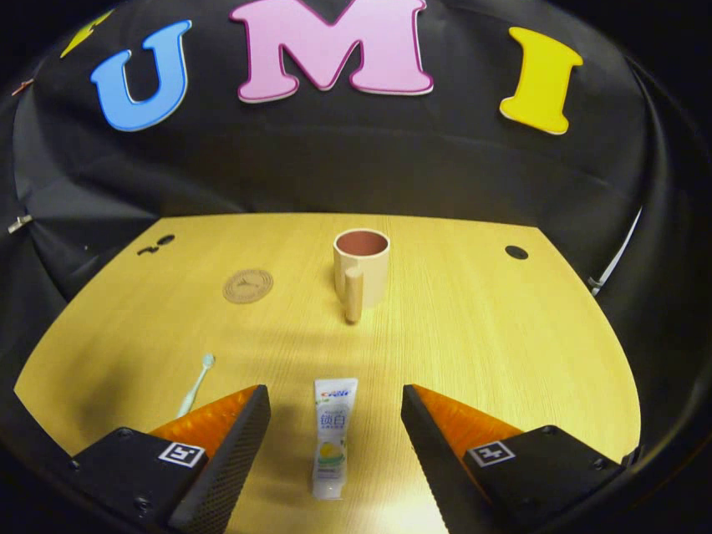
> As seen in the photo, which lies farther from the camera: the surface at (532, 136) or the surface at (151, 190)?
surface at (151, 190)
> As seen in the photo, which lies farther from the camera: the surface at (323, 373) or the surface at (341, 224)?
surface at (341, 224)
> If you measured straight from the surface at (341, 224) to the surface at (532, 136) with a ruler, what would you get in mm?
508
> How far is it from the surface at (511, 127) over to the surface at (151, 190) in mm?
888
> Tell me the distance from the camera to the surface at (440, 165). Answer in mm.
518
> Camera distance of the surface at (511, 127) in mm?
419
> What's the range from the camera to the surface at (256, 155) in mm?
508
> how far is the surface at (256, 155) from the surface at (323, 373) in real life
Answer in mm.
500
